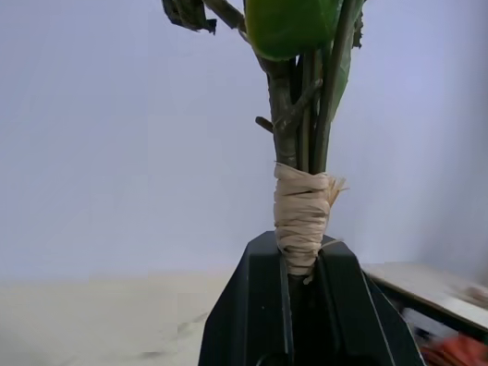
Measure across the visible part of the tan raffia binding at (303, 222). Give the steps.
Physical size ≈ 1.2 cm
Endpoints: (273, 212), (325, 229)
Size in pixels = √((325 - 273)² + (229 - 212)²) = 55 px
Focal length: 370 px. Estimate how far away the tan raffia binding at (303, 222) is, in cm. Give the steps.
Distance = focal length × physical size / size in pixels = 370 × 1.2 / 55 = 8.1 cm
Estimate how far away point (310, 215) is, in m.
0.076
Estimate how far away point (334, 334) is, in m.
0.061
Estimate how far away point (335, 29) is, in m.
0.069
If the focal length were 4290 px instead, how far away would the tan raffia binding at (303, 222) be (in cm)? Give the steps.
Distance = focal length × physical size / size in pixels = 4290 × 1.2 / 55 = 93.6 cm
